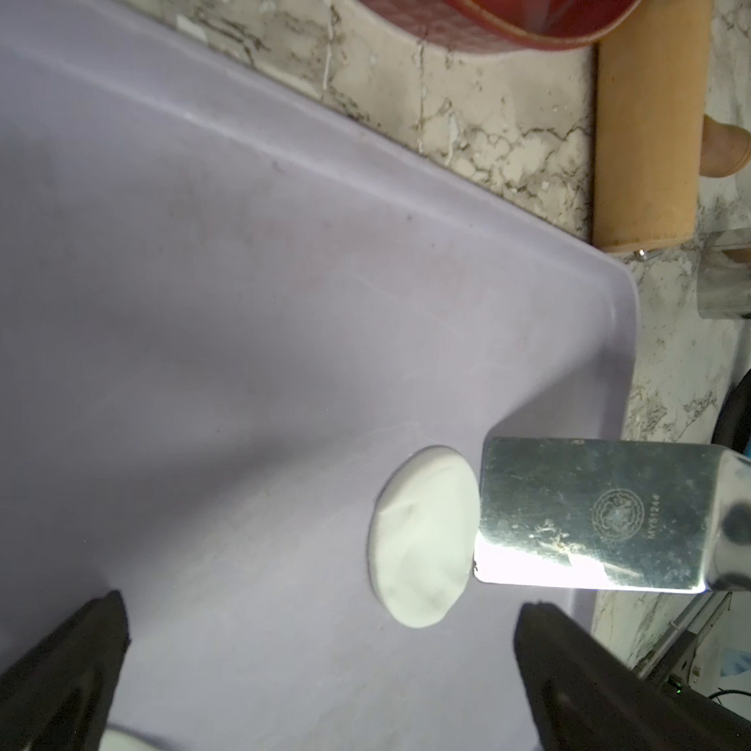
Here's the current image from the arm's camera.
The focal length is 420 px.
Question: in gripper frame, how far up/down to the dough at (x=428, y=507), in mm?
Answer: Move 22 millimetres down.

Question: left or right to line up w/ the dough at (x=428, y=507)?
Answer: Confirmed: right.

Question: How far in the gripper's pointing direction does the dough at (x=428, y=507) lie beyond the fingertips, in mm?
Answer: Roughly 59 millimetres.

